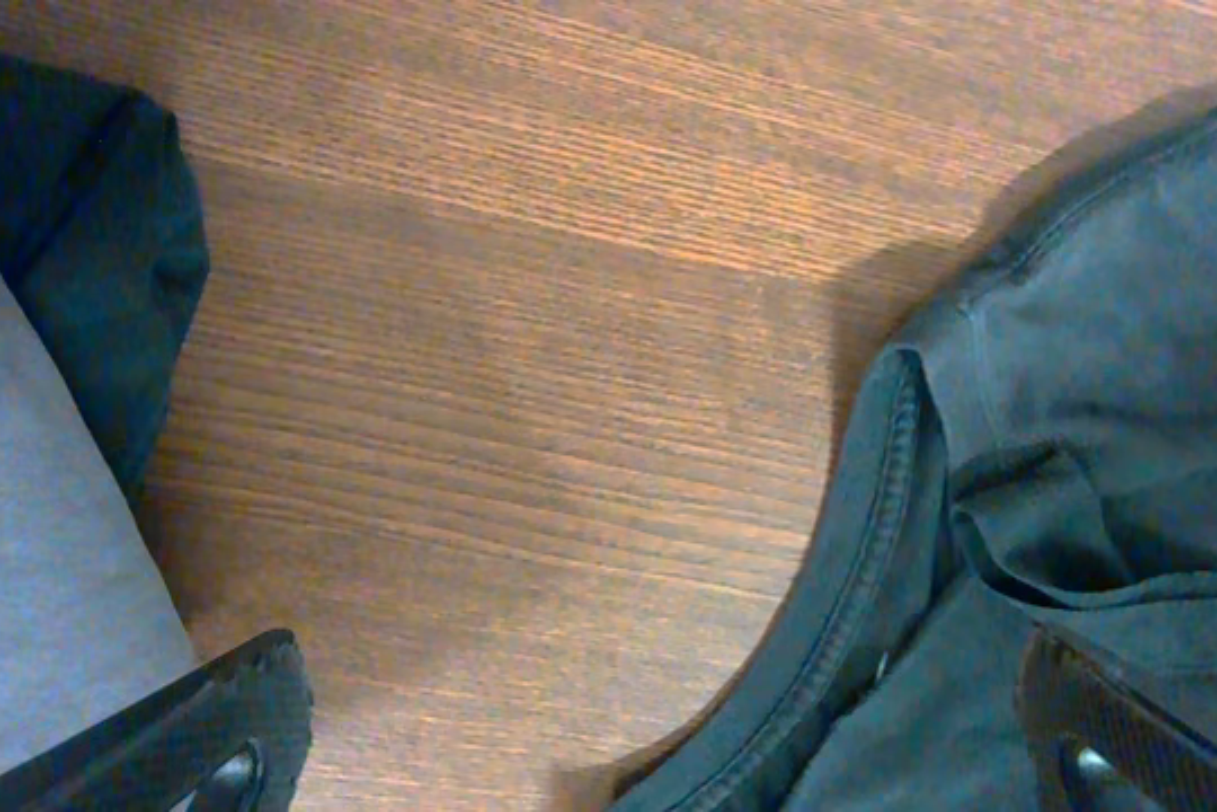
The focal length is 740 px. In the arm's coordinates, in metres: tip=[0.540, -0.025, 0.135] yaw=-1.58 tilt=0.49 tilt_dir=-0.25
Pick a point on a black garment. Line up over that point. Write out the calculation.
Black garment: pixel (68, 177)
Going straight down, the gripper lands at: (610, 522)
Error right in the picture ≈ -0.130 m
Error up in the picture ≈ 0.088 m
Picture right, in the arm's axes = (cos(yaw), sin(yaw)) = (cos(-1.58), sin(-1.58)) = (-0.009, -1.000)
Picture up, in the arm's axes = (-sin(yaw), cos(yaw)) = (1.000, -0.009)
Move = error right × picture right + error up × picture up = -0.130 × (-0.009, -1.000) + 0.088 × (1.000, -0.009) = (0.089, 0.129) m
New position = tip + move = (0.540, -0.025) + (0.089, 0.129) = (0.629, 0.104) m
Distance to move = √(0.089² + 0.129²) = 0.157 m
Lined up already (within 0.02 m)? 0.157 ≥ 0.02, so no
